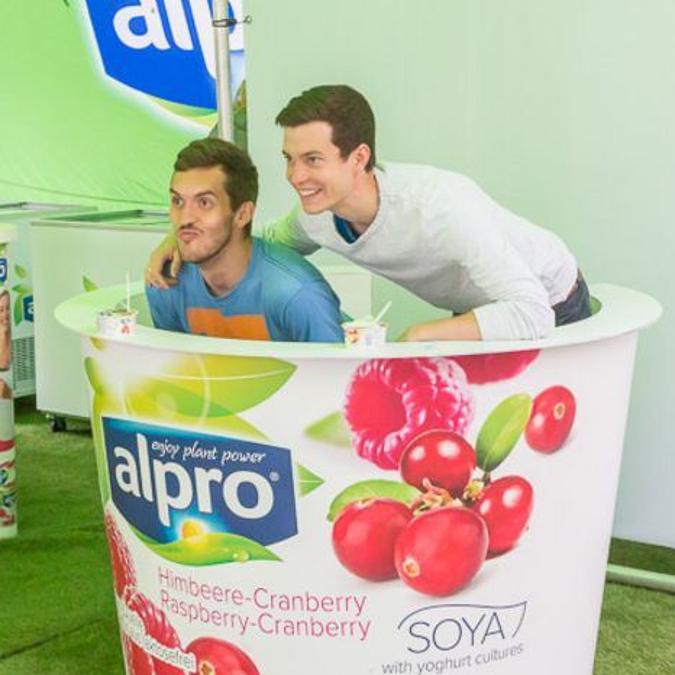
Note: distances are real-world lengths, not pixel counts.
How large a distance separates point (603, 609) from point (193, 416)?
3.83 ft

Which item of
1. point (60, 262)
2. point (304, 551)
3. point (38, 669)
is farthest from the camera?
point (60, 262)

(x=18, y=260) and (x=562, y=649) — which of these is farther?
(x=18, y=260)

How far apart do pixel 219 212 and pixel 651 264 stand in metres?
0.98

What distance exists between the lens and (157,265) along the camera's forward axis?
8.18ft

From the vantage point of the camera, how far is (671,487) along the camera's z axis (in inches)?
117

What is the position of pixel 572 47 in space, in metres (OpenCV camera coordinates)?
(0.47, -0.58, 2.87)

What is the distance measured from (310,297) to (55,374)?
84.3 inches

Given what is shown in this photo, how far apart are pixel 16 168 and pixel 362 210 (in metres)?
3.28

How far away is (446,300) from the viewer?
2.50 meters

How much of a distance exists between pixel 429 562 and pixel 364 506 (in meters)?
0.14

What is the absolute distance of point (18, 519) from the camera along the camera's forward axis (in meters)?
3.66

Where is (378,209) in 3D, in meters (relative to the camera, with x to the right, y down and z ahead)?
(0.07, -0.21, 2.33)

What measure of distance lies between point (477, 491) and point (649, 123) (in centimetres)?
106

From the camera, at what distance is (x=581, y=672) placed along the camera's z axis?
94.6 inches

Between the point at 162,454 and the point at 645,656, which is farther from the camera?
the point at 645,656

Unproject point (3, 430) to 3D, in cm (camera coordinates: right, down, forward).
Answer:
(-80, 22, 347)

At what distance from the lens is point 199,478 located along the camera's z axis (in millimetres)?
2134

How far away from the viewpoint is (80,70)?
4980 millimetres

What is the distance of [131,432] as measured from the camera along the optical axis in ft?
7.24

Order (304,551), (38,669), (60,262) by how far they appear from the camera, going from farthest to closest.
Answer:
(60,262), (38,669), (304,551)

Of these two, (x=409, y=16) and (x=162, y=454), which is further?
(x=409, y=16)

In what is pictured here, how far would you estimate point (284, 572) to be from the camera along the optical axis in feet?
6.92
